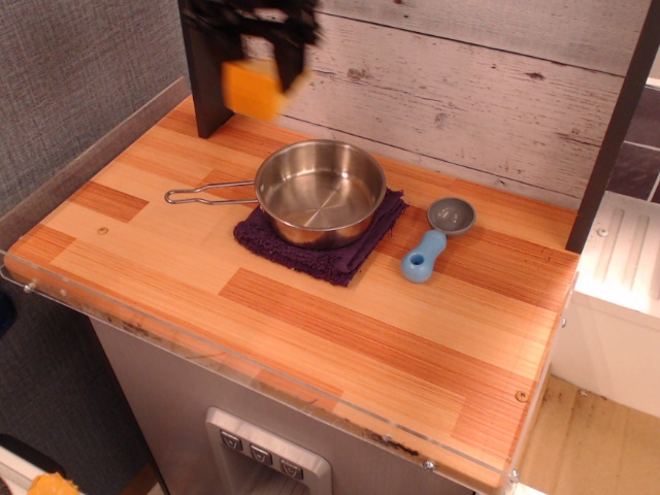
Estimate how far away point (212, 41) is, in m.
0.429
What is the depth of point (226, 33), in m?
0.435
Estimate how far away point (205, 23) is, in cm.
42.0
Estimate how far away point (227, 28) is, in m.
0.427
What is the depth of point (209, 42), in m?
0.431
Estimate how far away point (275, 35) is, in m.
0.401
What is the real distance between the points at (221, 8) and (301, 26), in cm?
6.4
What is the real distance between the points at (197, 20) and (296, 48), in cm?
7.1
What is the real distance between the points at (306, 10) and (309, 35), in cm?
1.8
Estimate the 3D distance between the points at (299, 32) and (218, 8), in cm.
6.6
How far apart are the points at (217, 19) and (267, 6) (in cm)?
4.9
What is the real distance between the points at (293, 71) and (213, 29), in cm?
6.1
